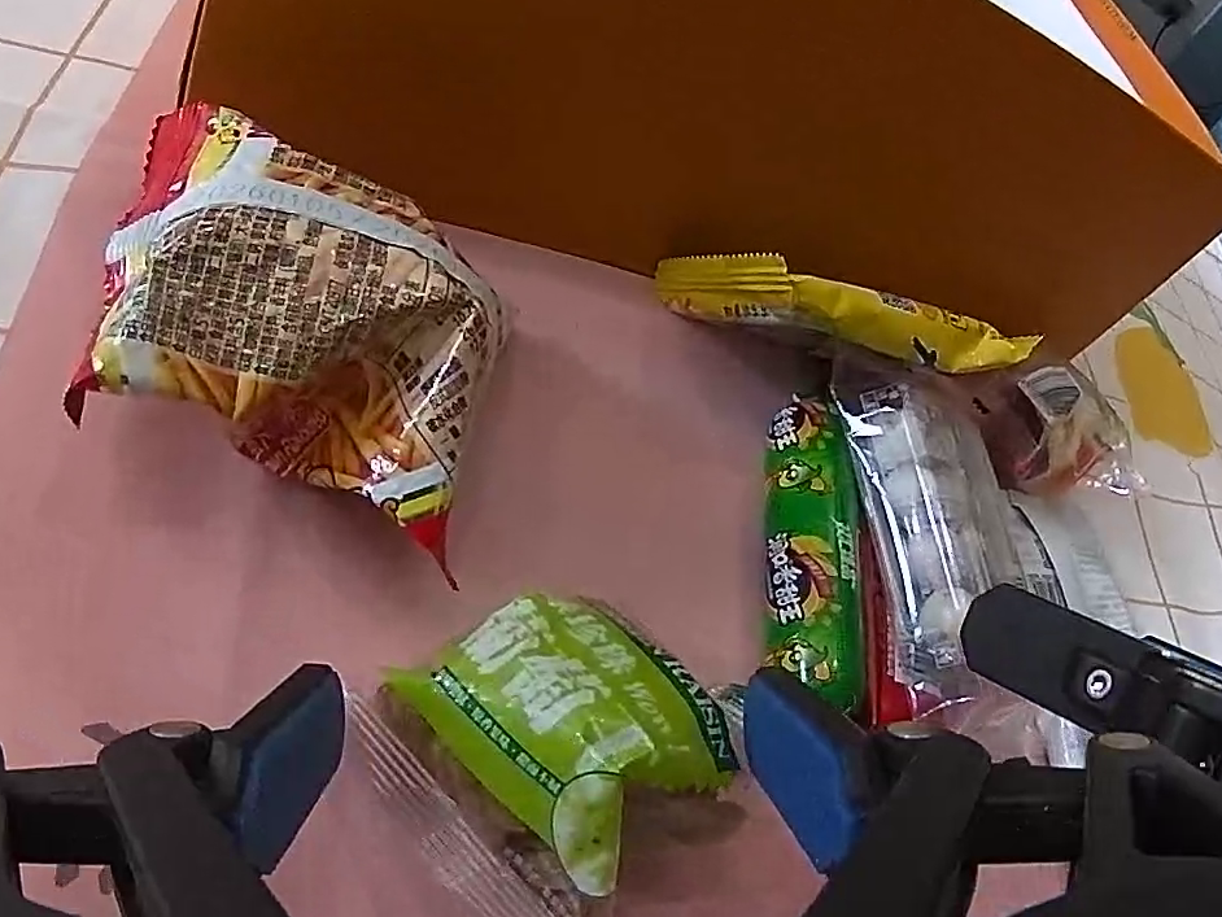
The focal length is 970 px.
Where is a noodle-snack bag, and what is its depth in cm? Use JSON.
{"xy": [301, 321], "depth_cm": 15.9}
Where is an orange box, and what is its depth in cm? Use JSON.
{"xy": [651, 35], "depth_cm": 19.8}
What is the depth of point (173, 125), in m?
0.19
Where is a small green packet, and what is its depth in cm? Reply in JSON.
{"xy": [561, 710], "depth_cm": 14.5}
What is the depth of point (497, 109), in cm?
21.5
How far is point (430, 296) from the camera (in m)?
0.17
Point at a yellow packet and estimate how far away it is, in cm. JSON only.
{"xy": [833, 308], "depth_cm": 20.8}
